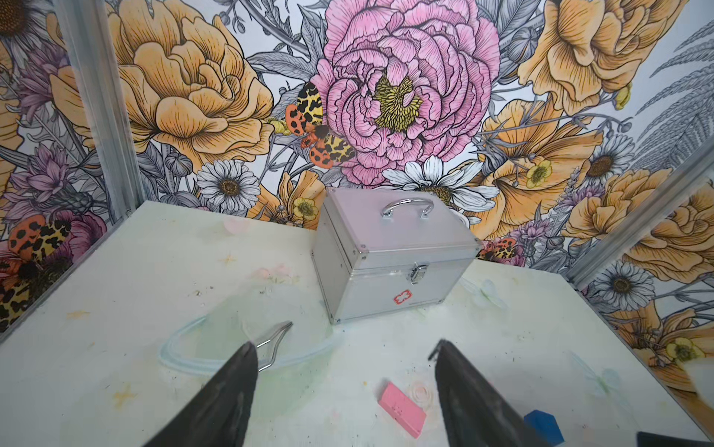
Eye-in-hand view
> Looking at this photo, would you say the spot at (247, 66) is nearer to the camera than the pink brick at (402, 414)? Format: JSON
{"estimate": false}
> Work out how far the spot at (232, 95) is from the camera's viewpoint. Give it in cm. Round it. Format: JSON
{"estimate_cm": 45}
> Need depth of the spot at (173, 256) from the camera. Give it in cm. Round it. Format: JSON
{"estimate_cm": 45}
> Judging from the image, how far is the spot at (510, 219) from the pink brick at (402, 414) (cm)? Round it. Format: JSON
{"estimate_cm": 52}
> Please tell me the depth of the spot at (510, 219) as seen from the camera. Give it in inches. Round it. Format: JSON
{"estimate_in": 25}
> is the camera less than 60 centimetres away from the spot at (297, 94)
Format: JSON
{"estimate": true}
